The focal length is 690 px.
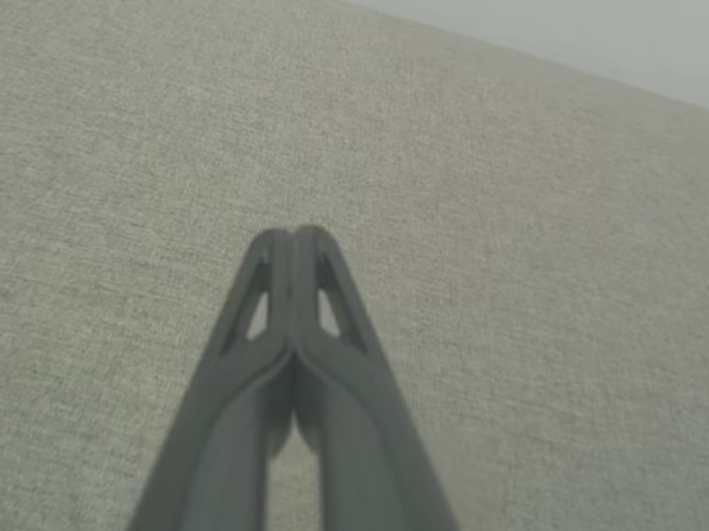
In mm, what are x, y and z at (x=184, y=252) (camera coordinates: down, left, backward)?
(-5, 59, -236)

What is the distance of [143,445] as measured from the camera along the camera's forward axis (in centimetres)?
18.8

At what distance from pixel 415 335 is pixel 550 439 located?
0.054 m

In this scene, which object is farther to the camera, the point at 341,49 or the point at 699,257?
the point at 341,49

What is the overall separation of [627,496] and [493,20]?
50.8 cm

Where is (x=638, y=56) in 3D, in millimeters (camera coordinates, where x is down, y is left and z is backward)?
(-201, -272, -645)

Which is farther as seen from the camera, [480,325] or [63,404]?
[480,325]

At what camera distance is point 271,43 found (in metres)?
0.364

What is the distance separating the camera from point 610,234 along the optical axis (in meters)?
0.313

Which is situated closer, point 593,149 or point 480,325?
point 480,325

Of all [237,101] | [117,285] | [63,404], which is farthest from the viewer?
[237,101]

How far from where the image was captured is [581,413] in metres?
0.239

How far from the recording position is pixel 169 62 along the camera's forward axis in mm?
318

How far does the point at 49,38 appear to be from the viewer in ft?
1.000

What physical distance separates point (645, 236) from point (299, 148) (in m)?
0.164

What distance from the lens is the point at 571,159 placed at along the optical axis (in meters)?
0.354

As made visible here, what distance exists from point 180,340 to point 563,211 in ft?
0.616

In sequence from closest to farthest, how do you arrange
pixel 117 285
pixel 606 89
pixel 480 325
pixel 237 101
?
1. pixel 117 285
2. pixel 480 325
3. pixel 237 101
4. pixel 606 89

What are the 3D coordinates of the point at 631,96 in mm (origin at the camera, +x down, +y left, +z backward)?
(-113, -184, -451)

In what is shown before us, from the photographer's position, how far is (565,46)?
2.103 ft

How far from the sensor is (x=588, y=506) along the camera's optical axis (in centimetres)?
21.7

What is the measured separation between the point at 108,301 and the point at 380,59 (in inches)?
9.38

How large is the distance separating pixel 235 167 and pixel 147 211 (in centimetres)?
4.5
